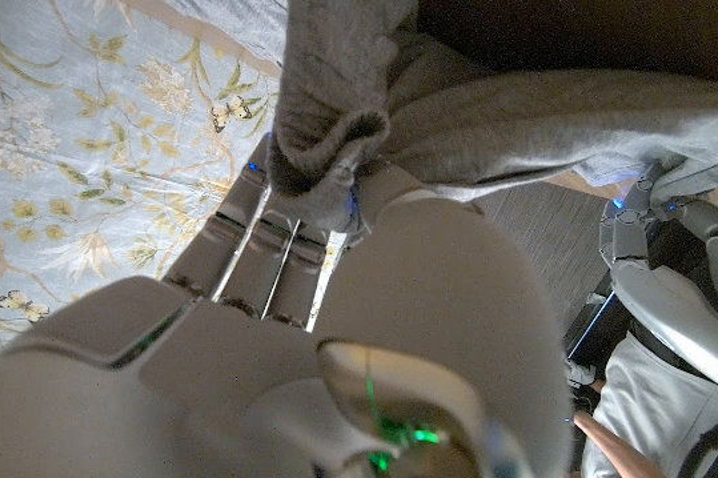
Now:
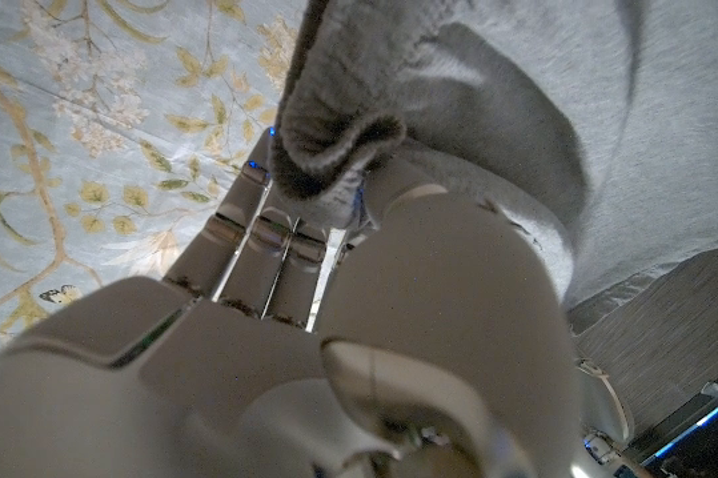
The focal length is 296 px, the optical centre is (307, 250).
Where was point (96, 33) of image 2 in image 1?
[7, 87]
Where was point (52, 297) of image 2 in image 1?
[1, 303]
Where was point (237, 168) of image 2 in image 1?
[145, 174]
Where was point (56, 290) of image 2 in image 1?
[4, 296]
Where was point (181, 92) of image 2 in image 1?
[84, 121]
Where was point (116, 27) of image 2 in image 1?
[23, 80]
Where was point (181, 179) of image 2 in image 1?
[98, 188]
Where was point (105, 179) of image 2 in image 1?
[33, 196]
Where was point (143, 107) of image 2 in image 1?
[55, 136]
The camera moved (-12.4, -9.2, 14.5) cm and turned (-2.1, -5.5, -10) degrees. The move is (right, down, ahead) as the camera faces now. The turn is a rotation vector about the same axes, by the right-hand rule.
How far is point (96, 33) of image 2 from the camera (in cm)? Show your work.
Match in image 1: (7, 87)
Lens distortion: small, but non-square pixels can throw off triangulation
Estimated depth ≈ 32.6 cm
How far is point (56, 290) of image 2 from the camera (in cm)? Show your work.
Match in image 1: (4, 296)
Lens distortion: small
With the camera's turn undone = (4, 296) rotated by (2.1, 5.5, 10) degrees = (55, 235)
Disparity in y = 235 - 290 = -55 px
Pixels from centre = 235 - 250 = -15 px
Depth = (focal length * move down - pixels from centre * move ahead) / disparity = (296 * (-9.2) - (-15) * 14.5) / (-55) = (-2723.2 - (-217.5)) / (-55) = -2505.7 / (-55) = 45.6 cm
